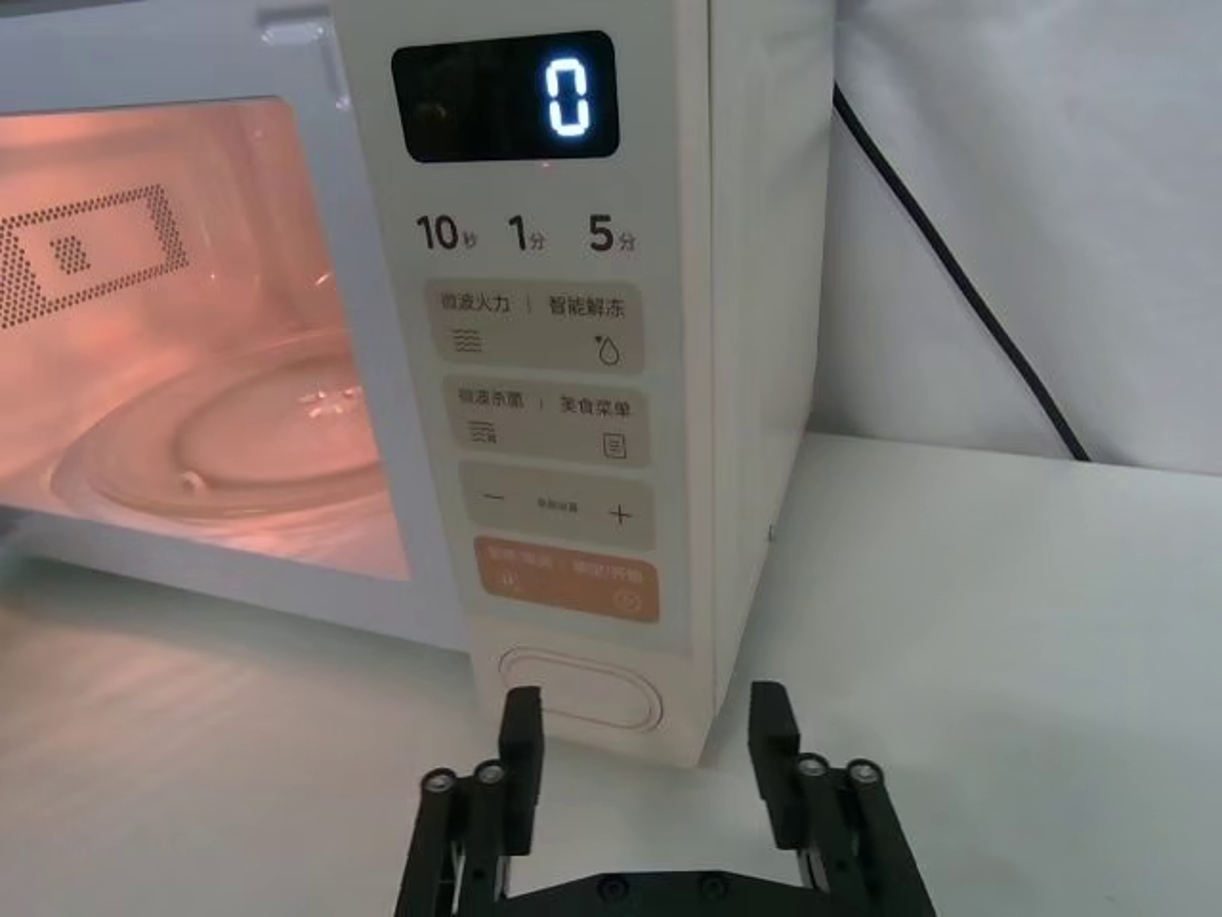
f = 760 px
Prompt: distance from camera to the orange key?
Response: Approx. 22.6 centimetres

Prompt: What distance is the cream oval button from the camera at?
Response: Approx. 25.0 centimetres

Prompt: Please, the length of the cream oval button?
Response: Approx. 5.7 centimetres

